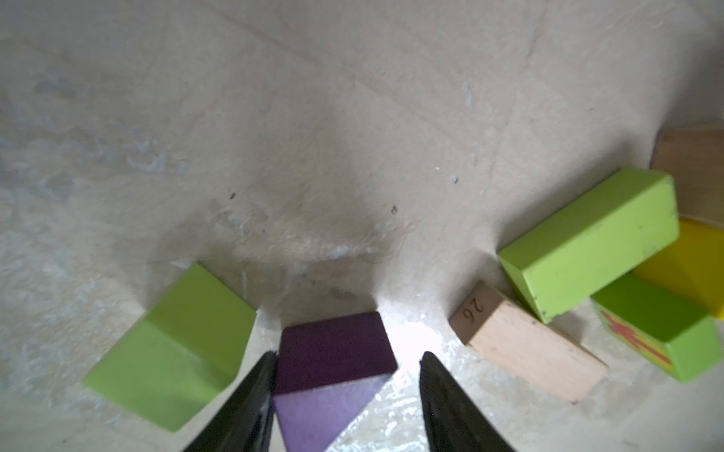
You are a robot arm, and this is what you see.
Q1. To move the view from the green cube seen at x=169, y=366 over to the lime green bar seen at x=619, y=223, should the frame pan right or left?
A1. right

Q2. Is the lime green bar lost if only the right half of the frame is kept?
A2. no

Q3. In the camera image, with column numbers increasing leftward, does the green cube seen at x=169, y=366 have a larger or smaller column number than the gripper?
A3. larger

